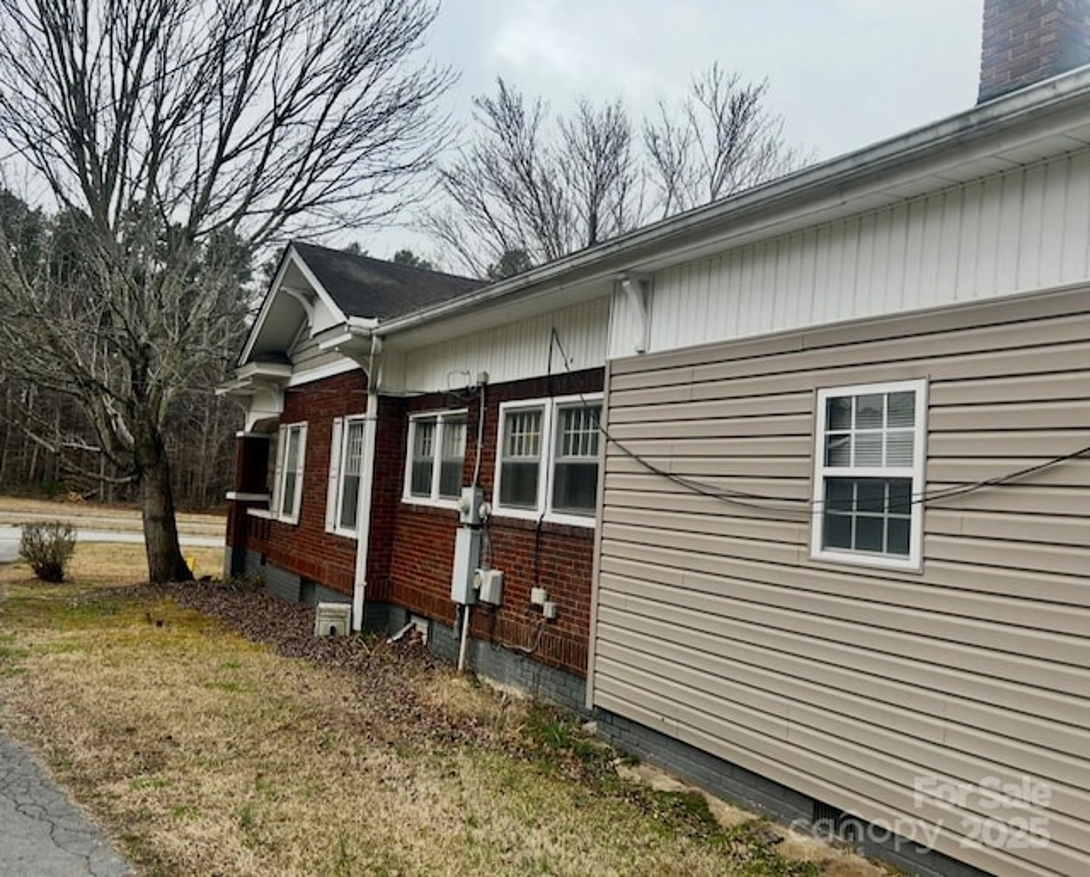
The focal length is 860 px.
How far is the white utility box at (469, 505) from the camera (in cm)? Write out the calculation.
Edges: (471, 486), (471, 525)
Physical span ≈ 37.9 cm
Span in the image = 525 − 486 = 39 px
Distance from the camera = focal length × physical span ÷ span in the image = 860 × 37.9 ÷ 39 = 835.7 cm
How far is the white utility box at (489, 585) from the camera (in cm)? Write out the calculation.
Edges: (490, 568), (491, 605)
Physical span ≈ 33.7 cm
Span in the image = √((491 − 490)² + (605 − 568)²) = 37 px
Distance from the camera = focal length × physical span ÷ span in the image = 860 × 33.7 ÷ 37 = 783.3 cm
